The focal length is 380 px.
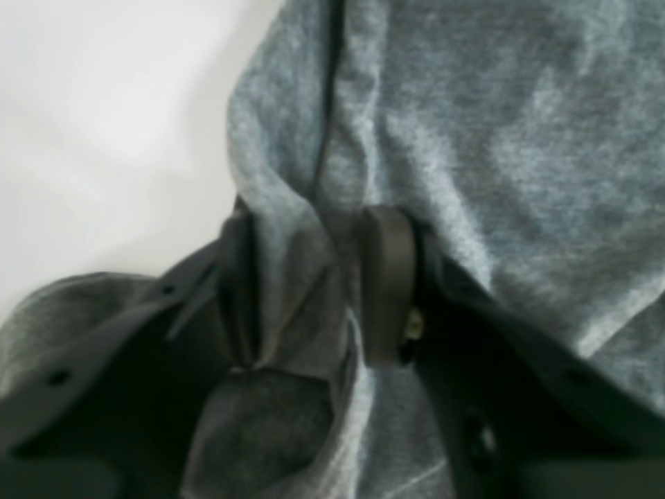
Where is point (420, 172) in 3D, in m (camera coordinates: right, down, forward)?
(0.025, -0.022, 0.111)

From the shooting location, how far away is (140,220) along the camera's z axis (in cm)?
11.8

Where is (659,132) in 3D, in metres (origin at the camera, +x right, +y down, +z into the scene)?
(0.098, -0.035, 0.114)

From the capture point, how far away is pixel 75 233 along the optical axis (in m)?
0.12

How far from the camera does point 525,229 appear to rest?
118 millimetres

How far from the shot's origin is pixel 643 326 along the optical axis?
12.7 centimetres

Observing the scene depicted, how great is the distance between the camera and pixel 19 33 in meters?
0.10

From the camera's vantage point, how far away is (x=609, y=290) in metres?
0.12

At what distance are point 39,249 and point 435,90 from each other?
0.438ft

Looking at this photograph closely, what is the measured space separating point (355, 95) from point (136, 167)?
0.07 meters

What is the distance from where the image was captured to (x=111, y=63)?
0.352ft

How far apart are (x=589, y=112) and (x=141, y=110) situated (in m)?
0.13

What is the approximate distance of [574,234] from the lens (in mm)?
119

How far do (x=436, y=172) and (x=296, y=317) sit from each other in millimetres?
60

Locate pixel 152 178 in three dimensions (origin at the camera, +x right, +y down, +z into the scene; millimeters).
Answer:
(-56, -22, 115)

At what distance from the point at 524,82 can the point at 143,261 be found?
129 millimetres

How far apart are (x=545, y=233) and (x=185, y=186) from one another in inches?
4.43

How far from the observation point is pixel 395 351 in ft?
0.31
